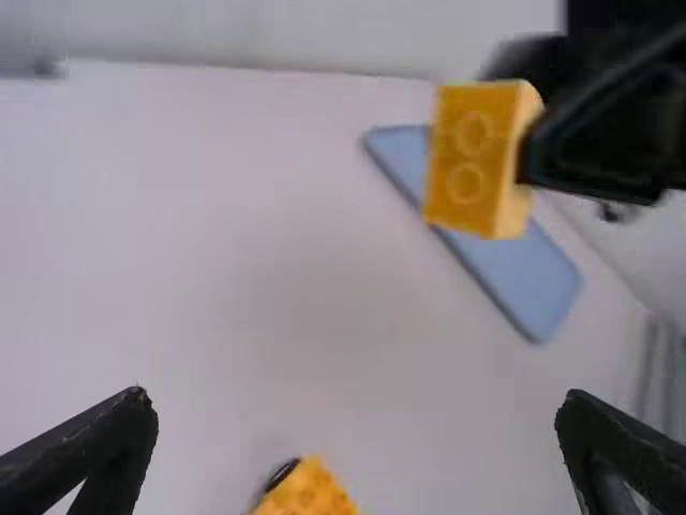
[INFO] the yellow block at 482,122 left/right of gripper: right
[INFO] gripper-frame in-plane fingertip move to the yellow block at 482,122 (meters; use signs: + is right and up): 0.039, 0.055
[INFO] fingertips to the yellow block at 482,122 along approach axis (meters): 0.063
